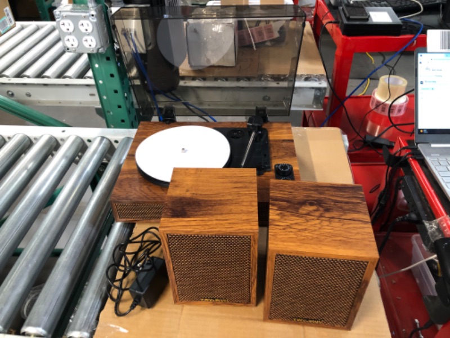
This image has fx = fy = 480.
[request] I'd like the real length of the white turntable platter located at (x=181, y=151), please. Roughly is fine.
[reply] The object referred to as the white turntable platter located at (x=181, y=151) is roughly 19 cm long.
[request] As seen in the photo, which lies farther from the camera: the black power adapter located at (x=149, y=283) or the gray electrical outlet box located at (x=82, y=28)?
[reply] Depth comparison of the black power adapter located at (x=149, y=283) and the gray electrical outlet box located at (x=82, y=28): the farther is the gray electrical outlet box.
[request] What's your best estimate of how long the black power adapter located at (x=149, y=283) is? Roughly is fine.
[reply] At its longest, the black power adapter located at (x=149, y=283) measures roughly 9 cm.
[request] distance camera the plastic bin located at (x=422, y=268)
Roughly is fine.
[reply] From the viewpoint of this photo, the plastic bin located at (x=422, y=268) is 114 cm away.
[request] Can you tell how far the white turntable platter located at (x=181, y=151) is from the camera? Roughly is fine.
[reply] The white turntable platter located at (x=181, y=151) appears at a camera distance of 94 cm.
[request] Any idea how wide the gray electrical outlet box located at (x=82, y=28) is? Roughly is fine.
[reply] To fit around the gray electrical outlet box located at (x=82, y=28), the fingers should spread 12 cm.
[request] Set the gripper width for the black power adapter located at (x=149, y=283): how wide is it? Roughly is fine.
[reply] The true width of the black power adapter located at (x=149, y=283) is 5 cm.
